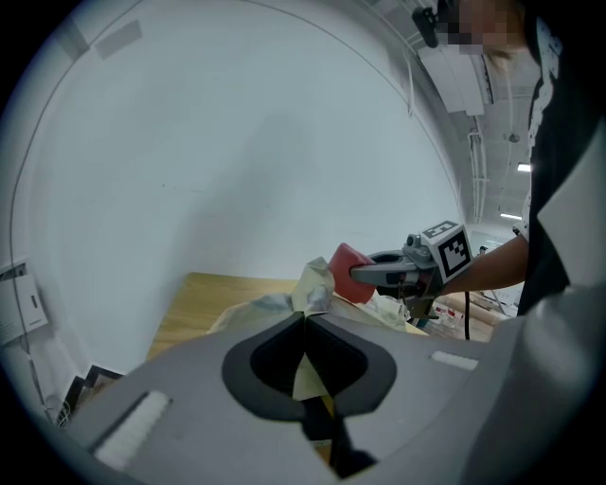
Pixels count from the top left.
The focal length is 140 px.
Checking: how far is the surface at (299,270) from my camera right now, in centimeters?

Approx. 57.0 cm.

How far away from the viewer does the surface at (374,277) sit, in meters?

Approx. 0.203 m.

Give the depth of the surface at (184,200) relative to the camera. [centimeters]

Approx. 34.2 cm.

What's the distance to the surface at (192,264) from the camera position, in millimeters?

Approx. 387 mm.

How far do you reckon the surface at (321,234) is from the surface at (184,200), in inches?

Approx. 19.6 in.

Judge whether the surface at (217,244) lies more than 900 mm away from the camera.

No.

